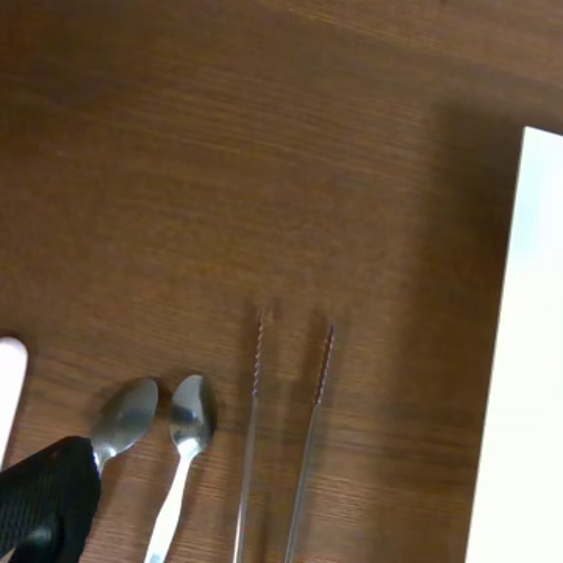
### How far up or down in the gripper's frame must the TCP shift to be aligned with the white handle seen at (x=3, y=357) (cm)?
Down: 8.3 centimetres.

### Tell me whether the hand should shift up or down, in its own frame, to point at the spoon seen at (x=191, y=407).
Down.

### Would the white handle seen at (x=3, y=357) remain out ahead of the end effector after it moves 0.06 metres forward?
Yes.

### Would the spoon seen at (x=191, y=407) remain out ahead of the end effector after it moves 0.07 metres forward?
Yes.

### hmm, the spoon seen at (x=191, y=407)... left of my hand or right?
Left.

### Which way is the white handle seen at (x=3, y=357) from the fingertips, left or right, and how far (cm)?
Left: 18.1 centimetres.

